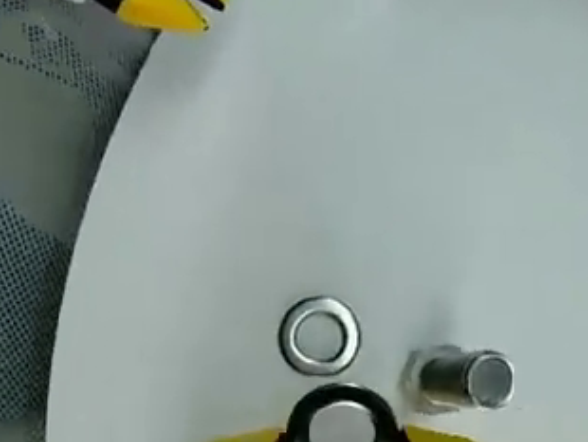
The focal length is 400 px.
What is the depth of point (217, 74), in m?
0.221
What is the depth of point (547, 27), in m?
0.242
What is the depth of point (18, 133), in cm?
17.4
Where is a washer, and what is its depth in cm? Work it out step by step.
Location: (329, 308)
Endpoints: (279, 335), (359, 335)
Size in the image = 359 − 279 = 80 px
Physical size ≈ 3.6 cm
Distance from the camera = focal length × physical size ÷ size in the image = 400 × 3.6 ÷ 80 = 18.0 cm
